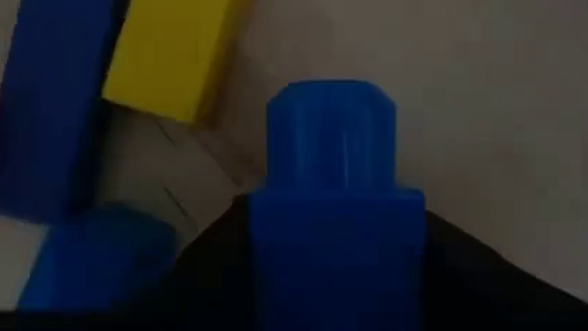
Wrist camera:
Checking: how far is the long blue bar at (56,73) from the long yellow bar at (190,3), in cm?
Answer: approximately 3.8 centimetres
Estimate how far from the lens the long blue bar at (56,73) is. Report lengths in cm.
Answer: approximately 11.2 centimetres
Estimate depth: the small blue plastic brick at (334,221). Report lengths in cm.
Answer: approximately 8.3 centimetres
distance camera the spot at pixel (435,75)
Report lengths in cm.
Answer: approximately 12.4 centimetres
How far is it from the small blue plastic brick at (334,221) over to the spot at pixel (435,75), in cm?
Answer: approximately 6.2 centimetres
